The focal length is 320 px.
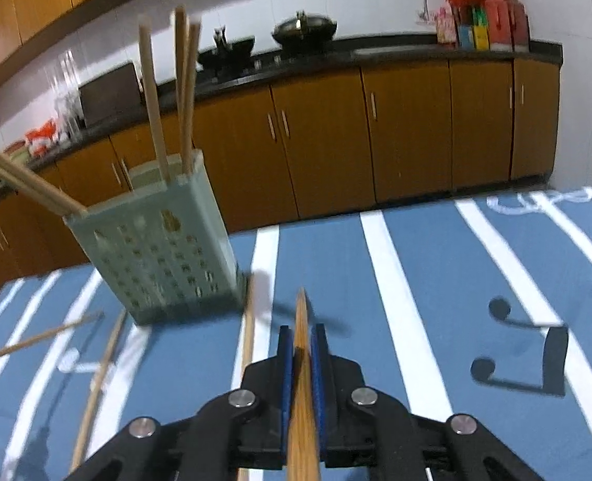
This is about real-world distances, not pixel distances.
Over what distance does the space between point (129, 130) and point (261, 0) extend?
103.4cm

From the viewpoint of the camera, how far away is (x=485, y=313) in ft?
0.797

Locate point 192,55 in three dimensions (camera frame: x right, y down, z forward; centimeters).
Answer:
(-6.0, -10.8, 15.8)

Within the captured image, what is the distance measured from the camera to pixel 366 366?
9.07 inches

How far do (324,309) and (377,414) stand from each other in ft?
0.730

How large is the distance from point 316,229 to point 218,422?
13.55 inches

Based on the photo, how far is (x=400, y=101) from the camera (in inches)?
50.10

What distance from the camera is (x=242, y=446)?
0.212 feet

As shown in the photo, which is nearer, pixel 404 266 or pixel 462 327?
pixel 462 327

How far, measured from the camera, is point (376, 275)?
314mm

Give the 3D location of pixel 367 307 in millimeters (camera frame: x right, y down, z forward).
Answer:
(65, 60, 282)

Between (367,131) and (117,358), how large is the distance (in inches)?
52.22

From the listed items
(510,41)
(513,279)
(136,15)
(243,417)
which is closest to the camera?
(243,417)

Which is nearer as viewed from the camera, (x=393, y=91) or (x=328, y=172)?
(x=393, y=91)

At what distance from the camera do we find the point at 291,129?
1.327 m

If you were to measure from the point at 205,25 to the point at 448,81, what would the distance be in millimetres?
1336

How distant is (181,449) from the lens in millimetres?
63

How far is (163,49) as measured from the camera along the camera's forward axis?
1.538 m

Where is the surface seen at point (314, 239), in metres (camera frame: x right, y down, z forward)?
(0.022, -0.001, 0.385)

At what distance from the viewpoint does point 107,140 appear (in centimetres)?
126.1

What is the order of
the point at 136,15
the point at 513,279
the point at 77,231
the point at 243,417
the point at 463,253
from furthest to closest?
the point at 136,15 → the point at 463,253 → the point at 513,279 → the point at 77,231 → the point at 243,417

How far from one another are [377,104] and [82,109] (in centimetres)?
175.1
